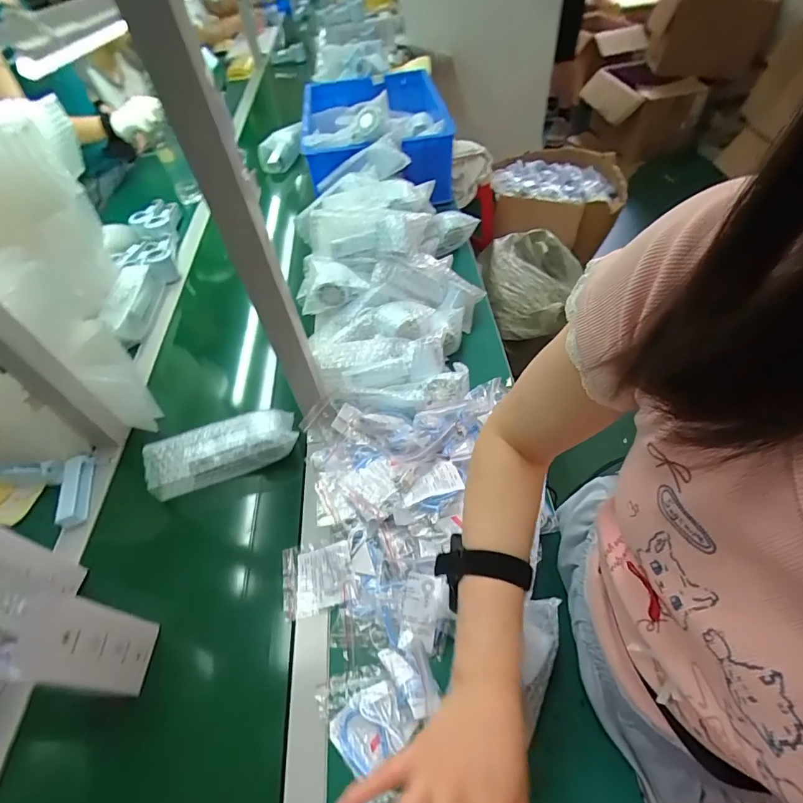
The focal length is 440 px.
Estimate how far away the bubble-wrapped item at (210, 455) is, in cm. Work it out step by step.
Endpoints: (144, 477), (293, 427)
Physical size ≈ 23.3 cm
Size in pixels = sqrt((293 - 144)^2 + (477 - 427)^2) = 157 px
Depth = focal length * physical size / size in pixels = 440 * 23.3 / 157 = 65.3 cm
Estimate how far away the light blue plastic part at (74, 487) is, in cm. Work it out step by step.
Endpoints: (82, 455), (69, 528)
Physical size ≈ 11.1 cm
Size in pixels = sqrt((82 - 69)^2 + (528 - 455)^2) = 74 px
Depth = focal length * physical size / size in pixels = 440 * 11.1 / 74 = 66.0 cm
